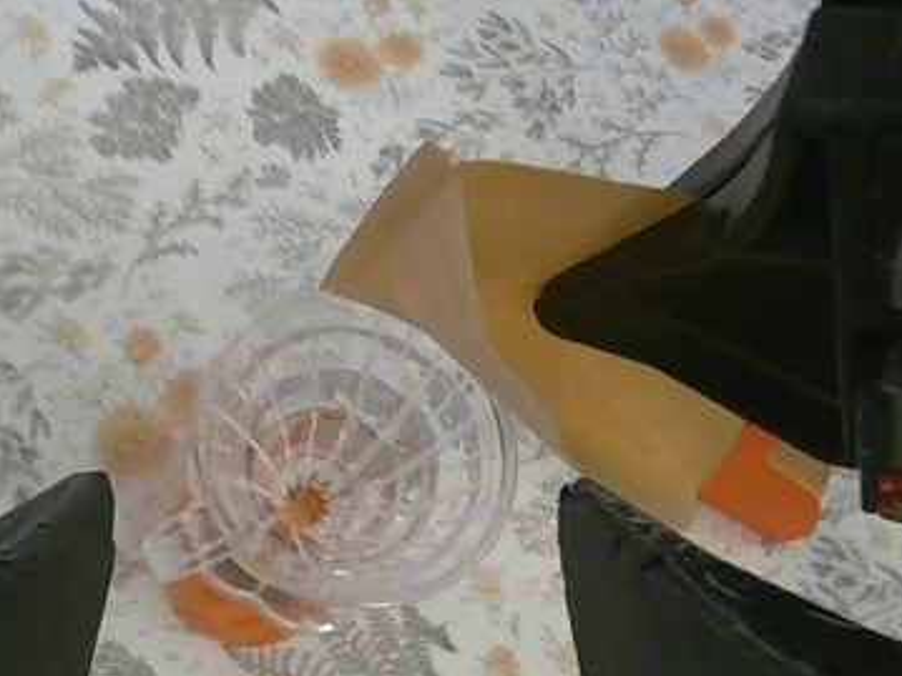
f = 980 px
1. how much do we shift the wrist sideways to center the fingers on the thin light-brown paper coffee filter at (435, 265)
Right 2.1 cm.
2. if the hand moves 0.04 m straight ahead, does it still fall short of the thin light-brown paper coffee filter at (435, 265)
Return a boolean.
True
